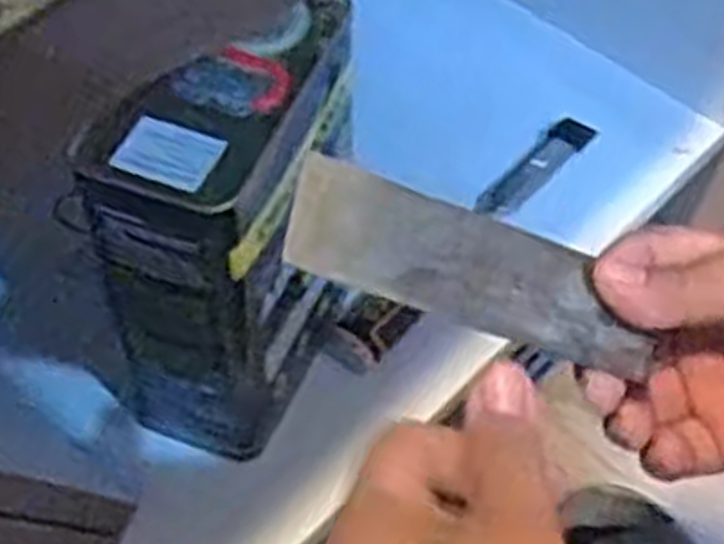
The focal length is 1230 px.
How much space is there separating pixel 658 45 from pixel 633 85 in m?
0.045

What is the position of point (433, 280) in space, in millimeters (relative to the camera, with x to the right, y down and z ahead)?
(24, 3, 404)

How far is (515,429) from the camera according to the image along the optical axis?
0.371 metres

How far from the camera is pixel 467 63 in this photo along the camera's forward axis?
982 millimetres

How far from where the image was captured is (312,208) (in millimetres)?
392

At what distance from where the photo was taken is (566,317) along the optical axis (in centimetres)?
41.8

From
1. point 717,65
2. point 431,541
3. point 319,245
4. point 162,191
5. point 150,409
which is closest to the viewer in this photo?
point 431,541

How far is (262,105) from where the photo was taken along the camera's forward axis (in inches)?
24.81

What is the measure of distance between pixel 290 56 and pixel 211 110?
0.066m

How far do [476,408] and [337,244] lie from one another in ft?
0.222

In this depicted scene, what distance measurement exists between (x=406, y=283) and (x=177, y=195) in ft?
0.731

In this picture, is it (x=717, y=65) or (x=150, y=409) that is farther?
(x=717, y=65)

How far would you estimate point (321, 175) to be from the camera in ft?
1.305

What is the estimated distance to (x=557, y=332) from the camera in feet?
1.360

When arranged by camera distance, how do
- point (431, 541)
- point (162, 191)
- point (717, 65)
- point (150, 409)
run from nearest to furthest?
1. point (431, 541)
2. point (162, 191)
3. point (150, 409)
4. point (717, 65)

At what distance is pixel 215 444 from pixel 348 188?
1.335 feet

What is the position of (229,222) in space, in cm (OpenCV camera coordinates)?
(-6.2, -2.3, 58.9)

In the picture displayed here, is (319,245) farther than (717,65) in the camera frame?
No

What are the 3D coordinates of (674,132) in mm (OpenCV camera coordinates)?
(244, -109, 943)

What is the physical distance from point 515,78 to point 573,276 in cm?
58.0

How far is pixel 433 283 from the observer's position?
1.320ft

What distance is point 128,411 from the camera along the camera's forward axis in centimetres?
80.0
